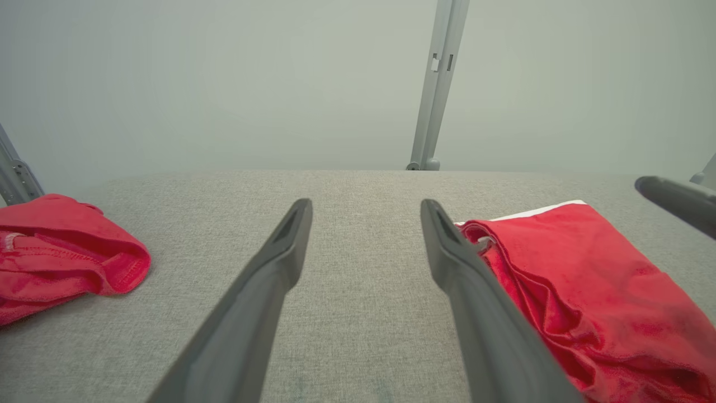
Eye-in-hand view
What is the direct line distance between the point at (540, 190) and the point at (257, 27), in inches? 22.8 in.
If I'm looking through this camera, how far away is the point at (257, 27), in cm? 53.2 cm.
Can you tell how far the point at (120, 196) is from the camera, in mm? 317 mm.
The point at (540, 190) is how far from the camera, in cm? 38.1 cm.
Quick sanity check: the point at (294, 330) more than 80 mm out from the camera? Yes.
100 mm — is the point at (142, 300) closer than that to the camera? No.
